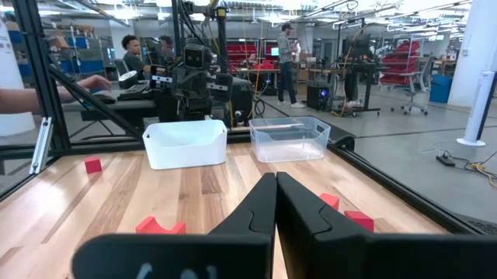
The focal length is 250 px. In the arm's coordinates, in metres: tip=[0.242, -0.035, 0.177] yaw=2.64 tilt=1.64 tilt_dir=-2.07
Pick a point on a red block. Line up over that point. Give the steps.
Red block: at (149, 227)
Spot straight below the gripper: below the picture
Offset right in the picture ≈ -0.154 m
Offset up in the picture ≈ 0.198 m
Picture right, in the arm's axes = (cos(yaw), sin(yaw)) = (cos(2.64), sin(2.64)) = (-0.877, 0.481)
Picture up, in the arm's axes = (-sin(yaw), cos(yaw)) = (-0.481, -0.877)
Move = offset right × picture right + offset up × picture up = -0.154 × (-0.877, 0.481) + 0.198 × (-0.481, -0.877) = (0.040, -0.248) m
New position = tip + move = (0.242, -0.035) + (0.040, -0.248) = (0.282, -0.283) m
Distance to move = √(0.040² + (-0.248)²) = 0.251 m
Already lined up (within 0.02 m)? 0.251 ≥ 0.02, so no
